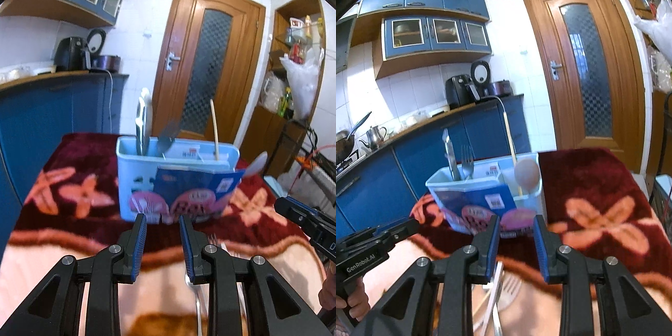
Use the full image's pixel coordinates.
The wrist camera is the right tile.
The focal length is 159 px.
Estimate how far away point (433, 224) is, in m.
0.339
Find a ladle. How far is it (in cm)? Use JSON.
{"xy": [527, 175], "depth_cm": 16.8}
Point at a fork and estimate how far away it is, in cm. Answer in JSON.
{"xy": [467, 163], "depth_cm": 26.7}
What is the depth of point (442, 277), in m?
0.061
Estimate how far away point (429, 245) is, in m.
0.256
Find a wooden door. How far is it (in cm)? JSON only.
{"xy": [590, 78], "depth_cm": 99.1}
